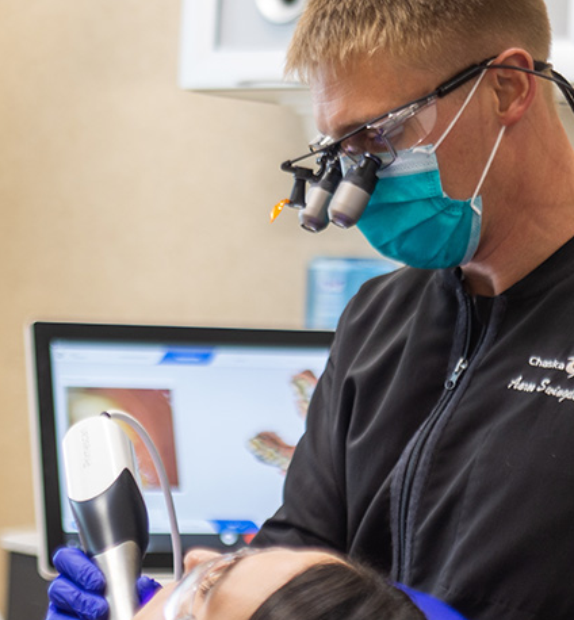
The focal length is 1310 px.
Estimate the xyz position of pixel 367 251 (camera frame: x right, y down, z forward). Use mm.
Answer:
(155, -113, 2519)

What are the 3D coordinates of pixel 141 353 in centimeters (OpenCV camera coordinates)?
(-23, 7, 204)

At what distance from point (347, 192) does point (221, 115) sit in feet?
4.83

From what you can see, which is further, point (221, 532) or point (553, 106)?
point (221, 532)

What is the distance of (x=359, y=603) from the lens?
1098mm

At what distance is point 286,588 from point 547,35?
64 centimetres

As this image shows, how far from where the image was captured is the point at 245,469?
6.69ft

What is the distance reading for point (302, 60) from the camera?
52.9 inches

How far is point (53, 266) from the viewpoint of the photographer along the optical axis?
2898 millimetres

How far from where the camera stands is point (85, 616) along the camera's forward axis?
4.53ft

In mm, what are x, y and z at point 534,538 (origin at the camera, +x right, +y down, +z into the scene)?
(223, 206, 1189)

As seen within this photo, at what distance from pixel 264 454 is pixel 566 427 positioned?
90 cm

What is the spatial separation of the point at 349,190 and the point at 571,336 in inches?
10.0

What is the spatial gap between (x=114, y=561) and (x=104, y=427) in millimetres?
148

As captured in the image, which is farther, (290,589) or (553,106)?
(553,106)

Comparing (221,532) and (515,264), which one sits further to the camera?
(221,532)

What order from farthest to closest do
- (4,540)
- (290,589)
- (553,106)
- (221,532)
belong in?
(4,540)
(221,532)
(553,106)
(290,589)

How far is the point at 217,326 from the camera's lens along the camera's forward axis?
6.65ft

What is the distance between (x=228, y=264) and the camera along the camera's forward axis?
8.84 feet

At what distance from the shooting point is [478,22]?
129 cm

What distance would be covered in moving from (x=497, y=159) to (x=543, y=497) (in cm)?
34

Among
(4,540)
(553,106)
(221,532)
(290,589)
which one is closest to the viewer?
(290,589)

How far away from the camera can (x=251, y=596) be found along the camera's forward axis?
3.74 feet
